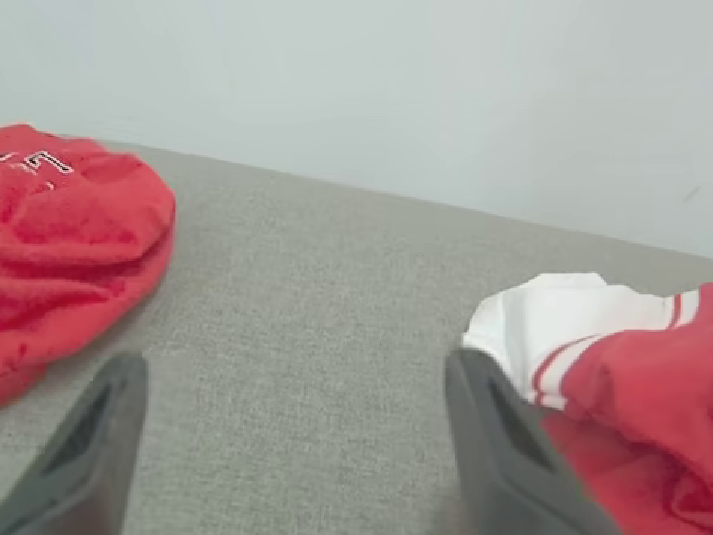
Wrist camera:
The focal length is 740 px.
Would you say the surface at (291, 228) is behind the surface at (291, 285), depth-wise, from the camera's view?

Yes

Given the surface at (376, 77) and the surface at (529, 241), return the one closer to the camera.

The surface at (529, 241)

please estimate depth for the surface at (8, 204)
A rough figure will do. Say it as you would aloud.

Twelve inches

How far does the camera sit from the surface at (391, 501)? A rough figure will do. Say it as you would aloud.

Ten inches

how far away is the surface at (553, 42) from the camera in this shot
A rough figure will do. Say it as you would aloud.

Twenty-five inches

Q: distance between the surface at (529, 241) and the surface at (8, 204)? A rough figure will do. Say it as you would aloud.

Twelve inches

